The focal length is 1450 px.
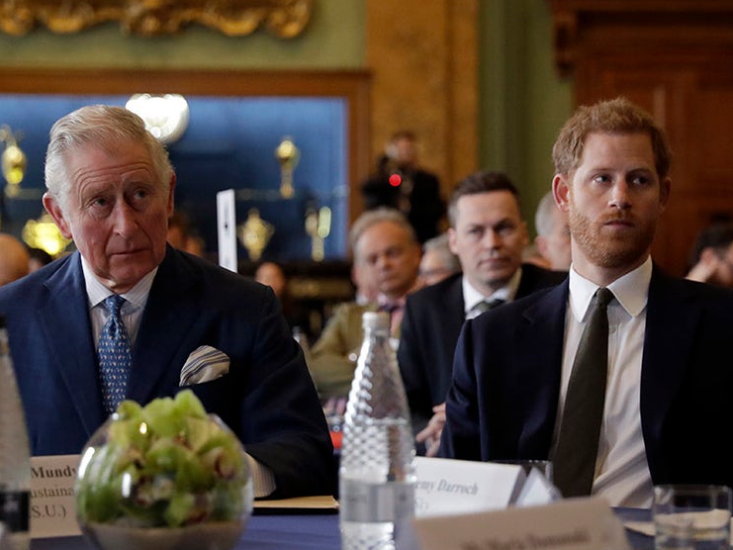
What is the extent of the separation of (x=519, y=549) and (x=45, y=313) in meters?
1.51

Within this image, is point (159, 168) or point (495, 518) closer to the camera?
point (495, 518)

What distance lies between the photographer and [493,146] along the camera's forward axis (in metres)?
11.3

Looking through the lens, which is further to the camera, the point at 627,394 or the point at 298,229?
the point at 298,229

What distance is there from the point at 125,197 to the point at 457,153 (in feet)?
28.3

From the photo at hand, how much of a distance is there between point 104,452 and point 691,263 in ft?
23.3

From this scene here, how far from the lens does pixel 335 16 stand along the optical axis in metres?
11.3

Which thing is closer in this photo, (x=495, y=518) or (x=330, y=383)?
(x=495, y=518)

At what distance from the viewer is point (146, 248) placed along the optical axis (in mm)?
2735

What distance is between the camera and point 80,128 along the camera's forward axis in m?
2.69

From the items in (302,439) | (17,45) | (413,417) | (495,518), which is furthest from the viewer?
(17,45)

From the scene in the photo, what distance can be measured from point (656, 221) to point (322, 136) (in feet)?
29.5

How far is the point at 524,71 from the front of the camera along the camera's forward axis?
1158 centimetres

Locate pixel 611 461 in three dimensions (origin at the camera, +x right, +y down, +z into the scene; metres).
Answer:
(0.47, 0.36, 2.78)

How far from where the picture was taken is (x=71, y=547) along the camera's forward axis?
6.22 feet

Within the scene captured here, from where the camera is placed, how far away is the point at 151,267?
2766 millimetres

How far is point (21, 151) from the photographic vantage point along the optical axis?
1192 cm

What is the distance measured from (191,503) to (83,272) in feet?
4.17

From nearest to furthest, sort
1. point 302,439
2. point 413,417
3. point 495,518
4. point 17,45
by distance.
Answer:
point 495,518, point 302,439, point 413,417, point 17,45

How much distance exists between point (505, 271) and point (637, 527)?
2.88 metres

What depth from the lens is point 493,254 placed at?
4.88 meters

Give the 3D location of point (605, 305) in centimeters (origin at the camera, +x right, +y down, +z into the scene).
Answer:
(48, 6, 289)

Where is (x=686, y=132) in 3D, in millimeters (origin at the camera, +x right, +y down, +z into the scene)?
(2590, -1159, 11759)
